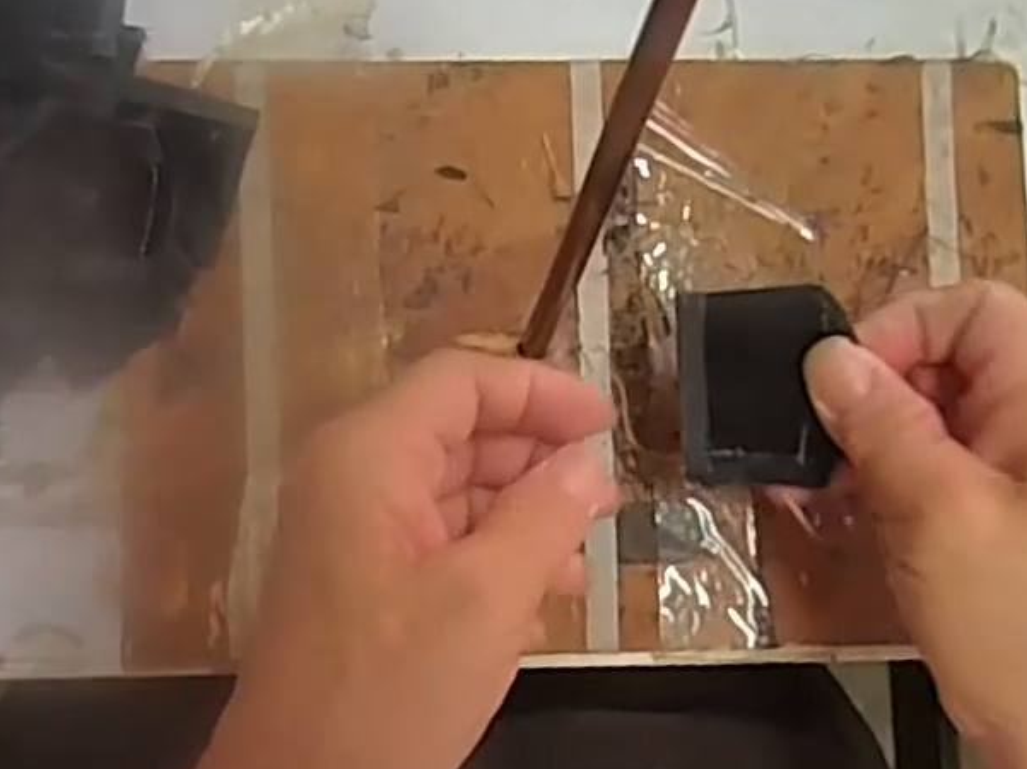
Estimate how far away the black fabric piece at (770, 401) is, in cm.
29.5
